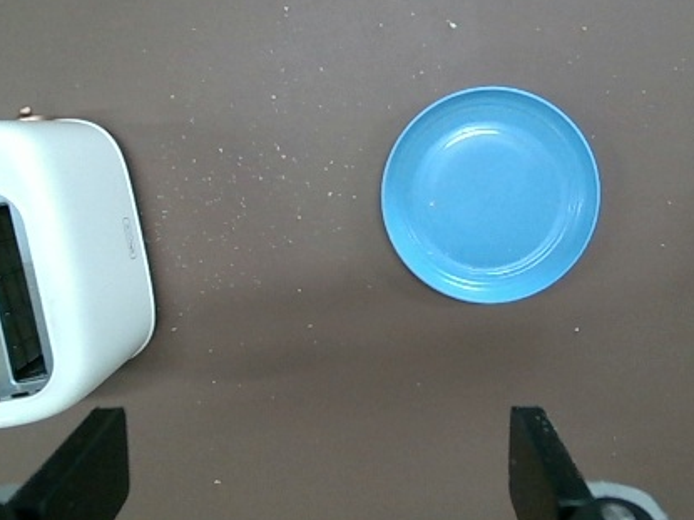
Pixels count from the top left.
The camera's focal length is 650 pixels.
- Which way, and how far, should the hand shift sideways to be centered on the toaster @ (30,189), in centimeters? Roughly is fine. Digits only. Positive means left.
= 22
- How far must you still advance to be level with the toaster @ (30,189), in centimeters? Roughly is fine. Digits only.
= 29
